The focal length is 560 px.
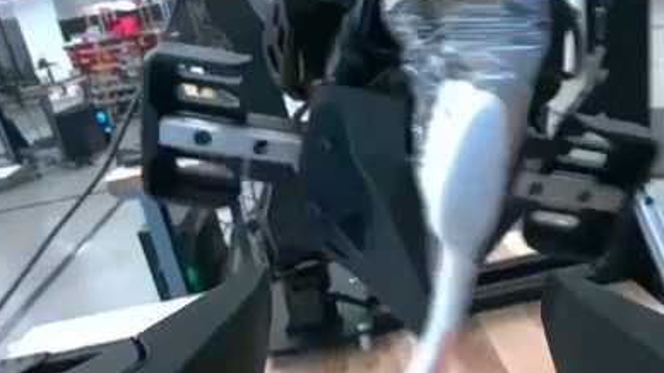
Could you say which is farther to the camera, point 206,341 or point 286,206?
point 286,206

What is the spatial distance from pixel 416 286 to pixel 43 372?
64.1 cm

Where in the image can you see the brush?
(457,187)

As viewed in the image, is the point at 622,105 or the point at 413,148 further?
the point at 622,105

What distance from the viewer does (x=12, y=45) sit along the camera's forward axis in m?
5.039

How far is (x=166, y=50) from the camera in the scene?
18.2cm

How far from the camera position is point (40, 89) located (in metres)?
5.139

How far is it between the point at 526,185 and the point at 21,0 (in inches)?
226.14

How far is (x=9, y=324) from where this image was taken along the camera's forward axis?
2.944 metres

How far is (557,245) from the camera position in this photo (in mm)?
216

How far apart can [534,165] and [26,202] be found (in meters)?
5.499

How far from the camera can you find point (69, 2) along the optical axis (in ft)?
16.540

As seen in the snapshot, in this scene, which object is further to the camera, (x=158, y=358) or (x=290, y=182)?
(x=290, y=182)

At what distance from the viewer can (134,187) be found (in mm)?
1668

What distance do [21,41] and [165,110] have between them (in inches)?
223.39

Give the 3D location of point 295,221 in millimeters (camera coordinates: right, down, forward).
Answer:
(-36, 35, 554)

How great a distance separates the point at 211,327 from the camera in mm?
79

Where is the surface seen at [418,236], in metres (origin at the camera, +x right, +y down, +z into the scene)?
(0.024, 0.014, 0.149)
